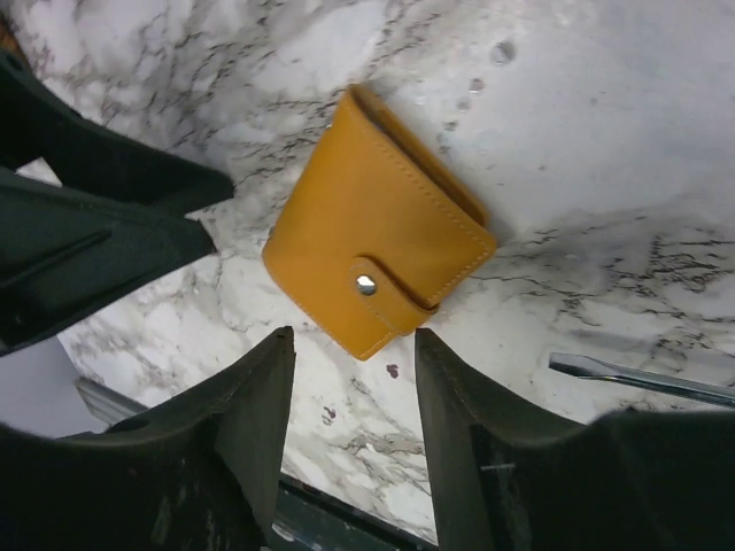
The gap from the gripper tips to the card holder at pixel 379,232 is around 46 mm.
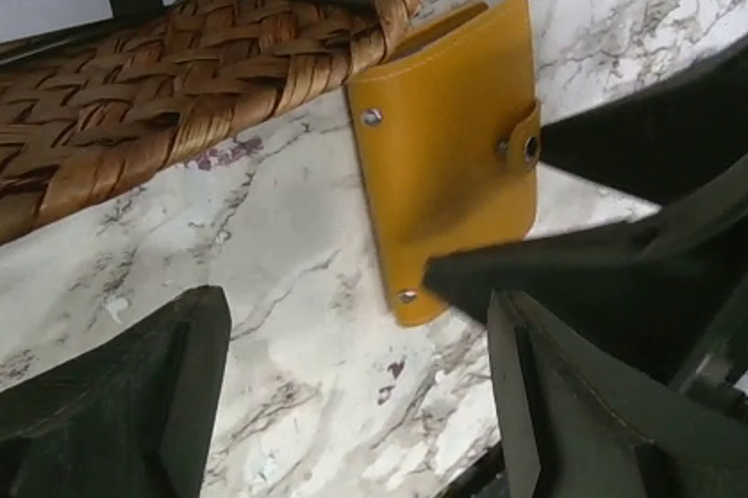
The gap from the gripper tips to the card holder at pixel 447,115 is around 103 mm.
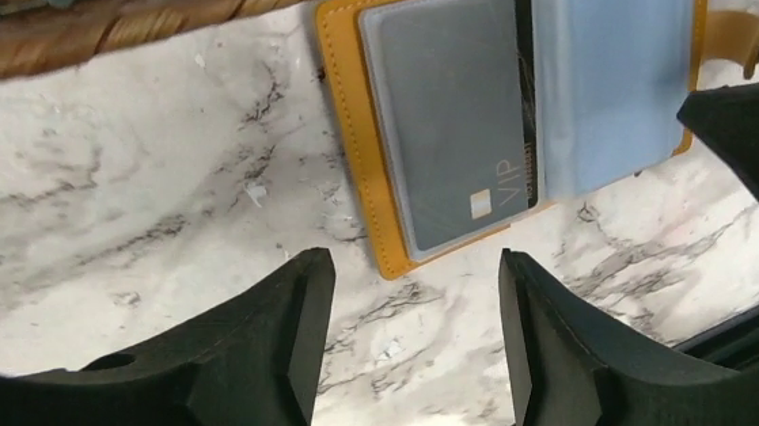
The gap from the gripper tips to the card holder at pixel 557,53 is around 94 mm.
